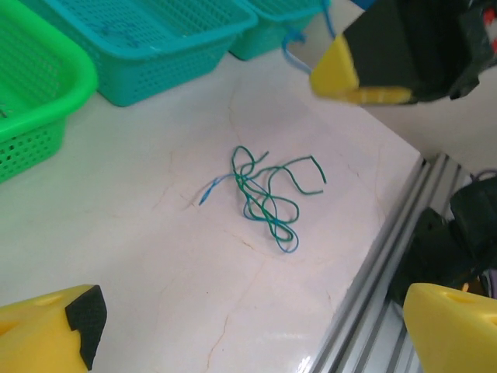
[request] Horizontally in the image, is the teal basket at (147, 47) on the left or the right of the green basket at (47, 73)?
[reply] Right
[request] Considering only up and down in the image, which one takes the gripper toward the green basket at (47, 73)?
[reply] Up
